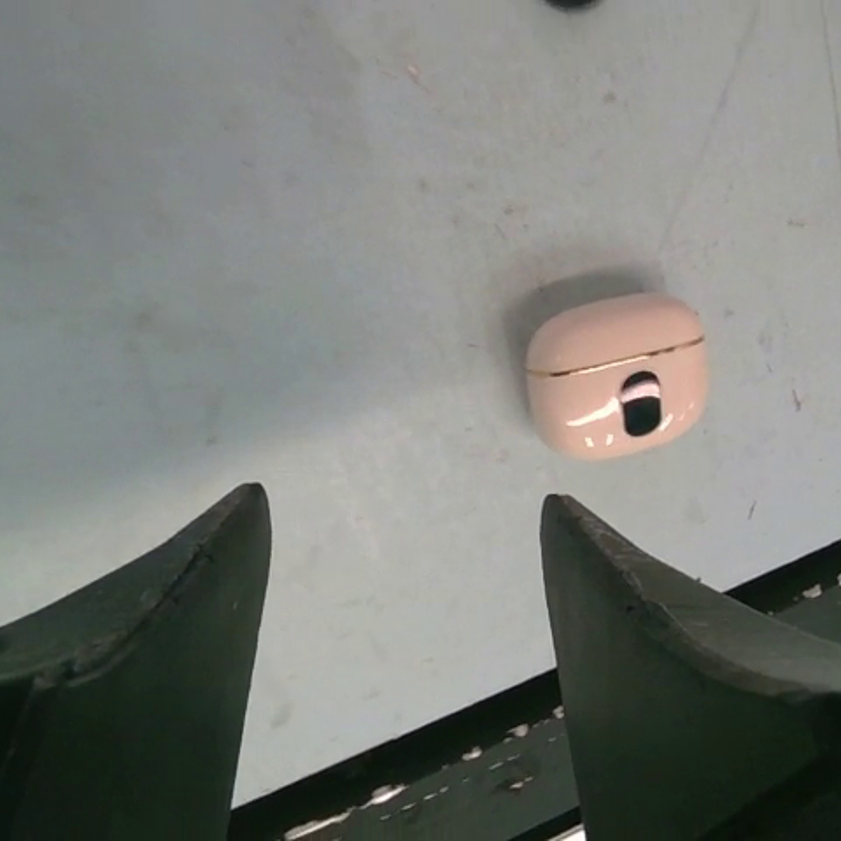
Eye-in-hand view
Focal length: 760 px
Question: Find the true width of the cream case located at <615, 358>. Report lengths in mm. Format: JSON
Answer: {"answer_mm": 53}

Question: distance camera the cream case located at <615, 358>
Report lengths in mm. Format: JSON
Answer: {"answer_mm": 206}

